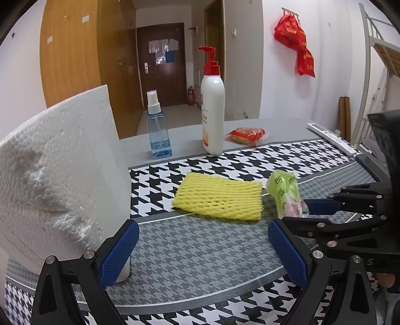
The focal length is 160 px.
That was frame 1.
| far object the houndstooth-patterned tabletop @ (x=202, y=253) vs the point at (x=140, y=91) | the point at (x=140, y=91) |
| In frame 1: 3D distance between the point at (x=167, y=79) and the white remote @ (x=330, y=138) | 3596 mm |
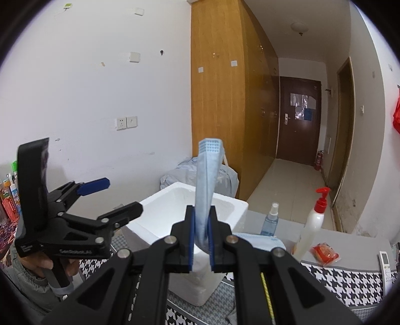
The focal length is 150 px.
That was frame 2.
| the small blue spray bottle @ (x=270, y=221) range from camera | 326 mm |
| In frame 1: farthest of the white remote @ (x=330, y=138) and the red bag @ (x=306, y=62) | the red bag |
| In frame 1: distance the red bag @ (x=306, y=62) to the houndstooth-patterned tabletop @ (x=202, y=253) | 1615 mm |
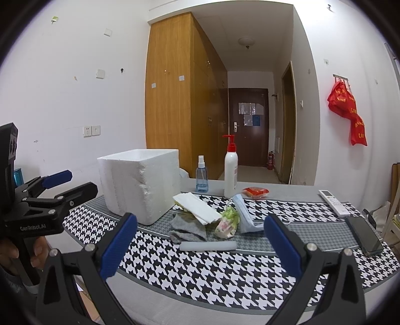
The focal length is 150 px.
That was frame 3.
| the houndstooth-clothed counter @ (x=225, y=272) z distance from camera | 207 mm |
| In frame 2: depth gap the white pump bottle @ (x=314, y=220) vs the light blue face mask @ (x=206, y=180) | 127 mm |
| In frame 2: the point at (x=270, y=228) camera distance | 330 mm |
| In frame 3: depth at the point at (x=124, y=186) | 333 mm |
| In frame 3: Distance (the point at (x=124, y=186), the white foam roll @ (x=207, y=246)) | 232 mm |
